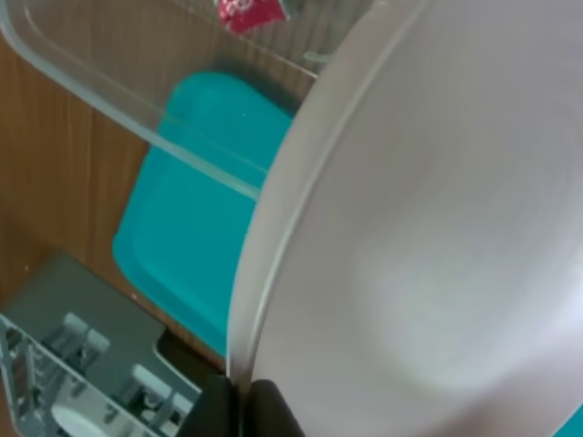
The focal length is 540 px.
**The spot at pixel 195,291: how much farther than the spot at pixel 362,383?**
approximately 380 millimeters

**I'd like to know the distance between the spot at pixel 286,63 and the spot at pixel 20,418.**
approximately 796 millimeters

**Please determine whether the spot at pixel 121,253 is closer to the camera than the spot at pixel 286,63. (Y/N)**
N

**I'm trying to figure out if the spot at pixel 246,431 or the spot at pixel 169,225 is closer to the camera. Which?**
the spot at pixel 246,431

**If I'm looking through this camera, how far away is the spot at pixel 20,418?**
approximately 835 millimeters

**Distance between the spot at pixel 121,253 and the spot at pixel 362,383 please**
approximately 437 millimeters

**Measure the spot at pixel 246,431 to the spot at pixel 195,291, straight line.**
approximately 456 millimeters

